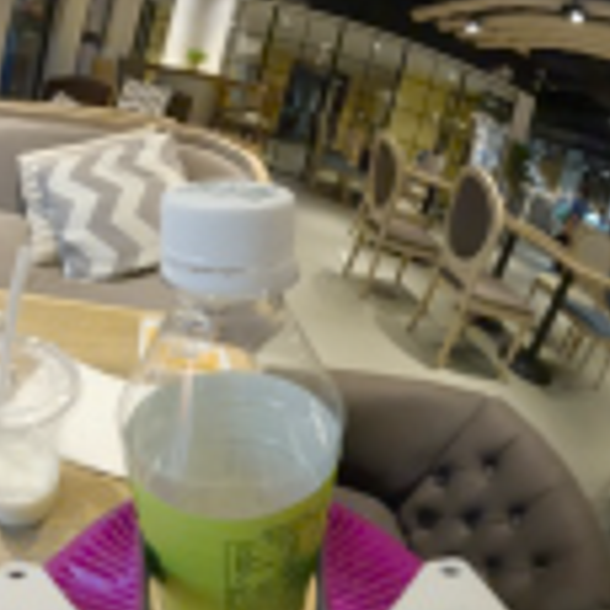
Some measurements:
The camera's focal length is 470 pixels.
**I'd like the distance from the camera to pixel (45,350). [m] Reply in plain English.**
Pixel (45,350) is at a depth of 0.24 m.

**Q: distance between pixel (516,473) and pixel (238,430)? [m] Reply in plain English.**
As the crow flies, pixel (516,473) to pixel (238,430) is 0.64 m.

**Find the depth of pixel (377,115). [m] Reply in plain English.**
Seen from the camera, pixel (377,115) lies at a depth of 6.09 m.

